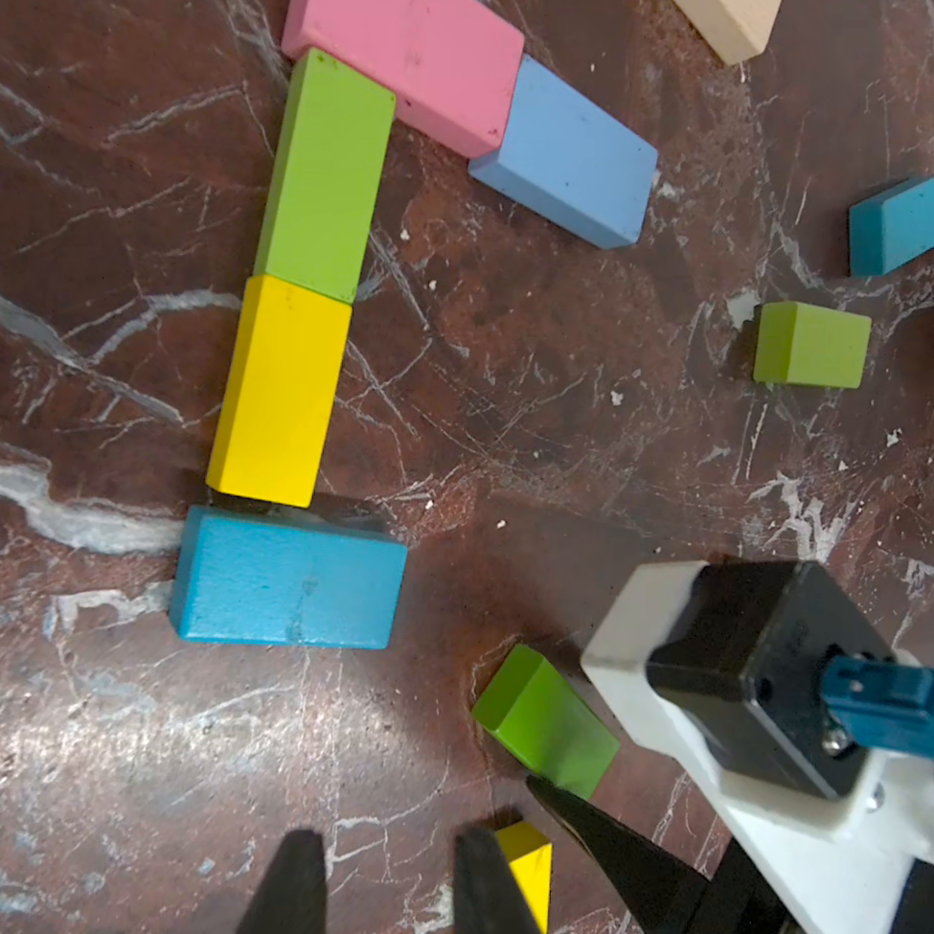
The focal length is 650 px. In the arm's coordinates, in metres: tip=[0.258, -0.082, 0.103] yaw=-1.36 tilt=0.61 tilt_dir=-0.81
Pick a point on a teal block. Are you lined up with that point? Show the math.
Teal block: pixel (290, 579)
Going straight down, the gripper lands at: (213, 645)
Gap right in the picture: about 0.016 m
Gap up in the picture: about 0.018 m
Picture right, in the arm's axes = (cos(yaw), sin(yaw)) = (cos(-1.36), sin(-1.36)) = (0.209, -0.978)
Picture up, in the arm's axes = (-sin(yaw), cos(yaw)) = (0.978, 0.209)
Move = gap right * picture right + gap up * picture up = 0.016 * (0.209, -0.978) + 0.018 * (0.978, 0.209) = (0.021, -0.012) m
New position = tip + move = (0.258, -0.082) + (0.021, -0.012) = (0.279, -0.094) m
Distance to move = sqrt(0.021^2 + (-0.012)^2) = 0.024 m
Lined up (within 0.02 m)? 0.024 >= 0.02, so no
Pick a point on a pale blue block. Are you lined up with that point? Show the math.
Pale blue block: pixel (565, 156)
Going straight down, the gripper lands at: (213, 645)
Gap right in the picture: about 0.104 m
Gap up in the picture: about 0.126 m
Picture right, in the arm's axes = (cos(yaw), sin(yaw)) = (cos(-1.36), sin(-1.36)) = (0.209, -0.978)
Picture up, in the arm's axes = (-sin(yaw), cos(yaw)) = (0.978, 0.209)
Move = gap right * picture right + gap up * picture up = 0.104 * (0.209, -0.978) + 0.126 * (0.978, 0.209) = (0.145, -0.075) m
New position = tip + move = (0.258, -0.082) + (0.145, -0.075) = (0.403, -0.157) m
Distance to move = sqrt(0.145^2 + (-0.075)^2) = 0.163 m
Lined up (within 0.02 m)? 0.163 >= 0.02, so no
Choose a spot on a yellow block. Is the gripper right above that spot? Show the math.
Yellow block: pixel (280, 389)
Going straight down, the gripper lands at: (213, 645)
Gap right in the picture: about 0.016 m
Gap up in the picture: about 0.064 m
Picture right, in the arm's axes = (cos(yaw), sin(yaw)) = (cos(-1.36), sin(-1.36)) = (0.209, -0.978)
Picture up, in the arm's axes = (-sin(yaw), cos(yaw)) = (0.978, 0.209)
Move = gap right * picture right + gap up * picture up = 0.016 * (0.209, -0.978) + 0.064 * (0.978, 0.209) = (0.066, -0.002) m
New position = tip + move = (0.258, -0.082) + (0.066, -0.002) = (0.324, -0.084) m
Distance to move = sqrt(0.066^2 + (-0.002)^2) = 0.066 m
Lined up (within 0.02 m)? 0.066 >= 0.02, so no
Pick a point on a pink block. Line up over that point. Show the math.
Pink block: pixel (399, 35)
Going straight down, the gripper lands at: (213, 645)
Gap right in the picture: about 0.047 m
Gap up in the picture: about 0.143 m
Picture right, in the arm's axes = (cos(yaw), sin(yaw)) = (cos(-1.36), sin(-1.36)) = (0.209, -0.978)
Picture up, in the arm's axes = (-sin(yaw), cos(yaw)) = (0.978, 0.209)
Move = gap right * picture right + gap up * picture up = 0.047 * (0.209, -0.978) + 0.143 * (0.978, 0.209) = (0.150, -0.016) m
New position = tip + move = (0.258, -0.082) + (0.150, -0.016) = (0.408, -0.098) m
Distance to move = sqrt(0.150^2 + (-0.016)^2) = 0.151 m
Already lined up (within 0.02 m)? 0.151 >= 0.02, so no
